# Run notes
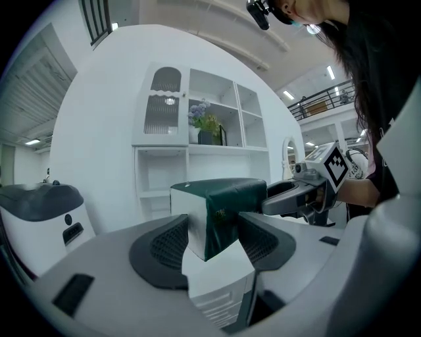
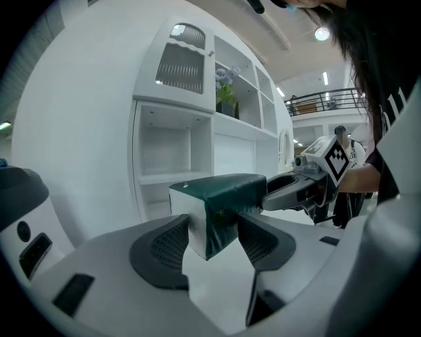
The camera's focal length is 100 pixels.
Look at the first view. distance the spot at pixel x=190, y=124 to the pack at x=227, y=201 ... 0.582 m.
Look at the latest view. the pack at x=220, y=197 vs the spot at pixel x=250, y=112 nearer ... The pack at x=220, y=197.
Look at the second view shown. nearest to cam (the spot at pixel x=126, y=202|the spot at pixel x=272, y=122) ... The spot at pixel x=126, y=202.
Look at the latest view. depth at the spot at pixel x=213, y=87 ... 0.361 m.
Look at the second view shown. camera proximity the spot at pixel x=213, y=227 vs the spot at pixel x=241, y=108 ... The spot at pixel x=213, y=227.
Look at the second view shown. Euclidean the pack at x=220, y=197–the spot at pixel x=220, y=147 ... 0.678 m.
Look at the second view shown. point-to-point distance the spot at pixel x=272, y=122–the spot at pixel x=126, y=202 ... 1.162 m.
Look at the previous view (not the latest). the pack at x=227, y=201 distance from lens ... 0.090 m.
